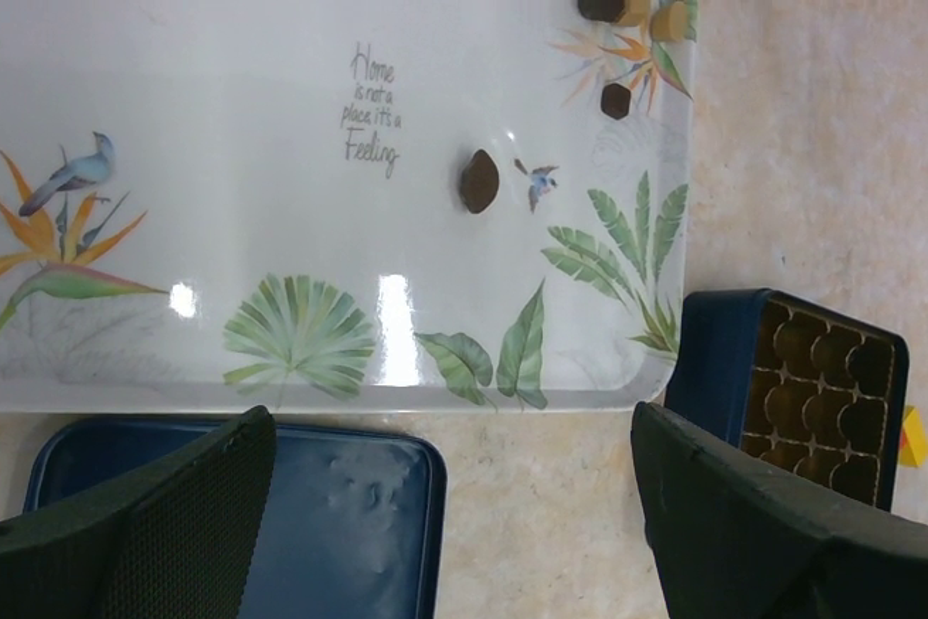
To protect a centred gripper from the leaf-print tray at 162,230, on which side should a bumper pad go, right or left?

left

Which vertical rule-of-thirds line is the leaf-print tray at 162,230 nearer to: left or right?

left

